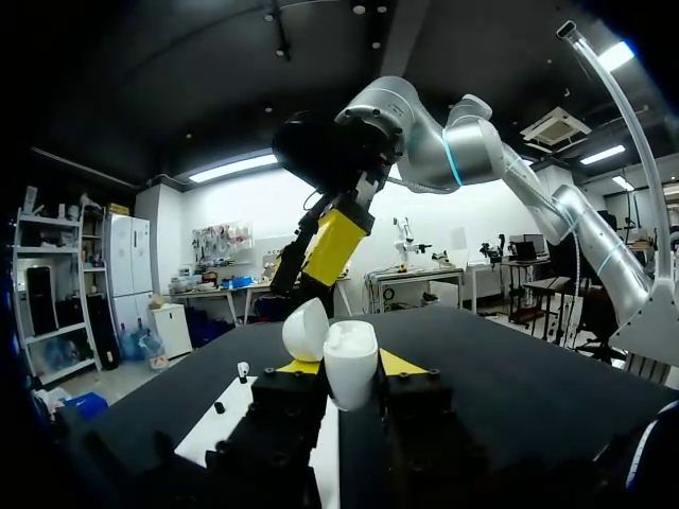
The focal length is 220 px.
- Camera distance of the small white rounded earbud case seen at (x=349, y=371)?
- The camera is 9.0 centimeters from the small white rounded earbud case seen at (x=349, y=371).
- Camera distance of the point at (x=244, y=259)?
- The camera is 298.3 centimeters from the point at (x=244, y=259).
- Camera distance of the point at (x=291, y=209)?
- The camera is 305.9 centimeters from the point at (x=291, y=209).
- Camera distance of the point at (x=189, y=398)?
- The camera is 21.1 centimeters from the point at (x=189, y=398).
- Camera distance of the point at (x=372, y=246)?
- The camera is 304.2 centimeters from the point at (x=372, y=246).
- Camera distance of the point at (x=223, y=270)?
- The camera is 296.4 centimeters from the point at (x=223, y=270).
